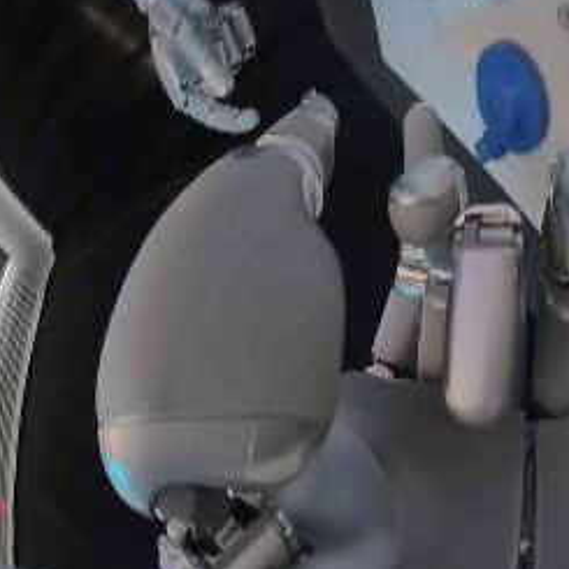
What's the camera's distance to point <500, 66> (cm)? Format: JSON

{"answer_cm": 13.2}

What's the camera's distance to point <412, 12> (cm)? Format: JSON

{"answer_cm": 22.7}

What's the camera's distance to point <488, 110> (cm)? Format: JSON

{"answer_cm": 15.5}

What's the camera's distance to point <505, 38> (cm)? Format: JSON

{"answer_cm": 13.2}

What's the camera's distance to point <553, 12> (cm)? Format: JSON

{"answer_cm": 8.7}

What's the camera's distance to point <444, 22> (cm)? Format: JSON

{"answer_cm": 18.7}

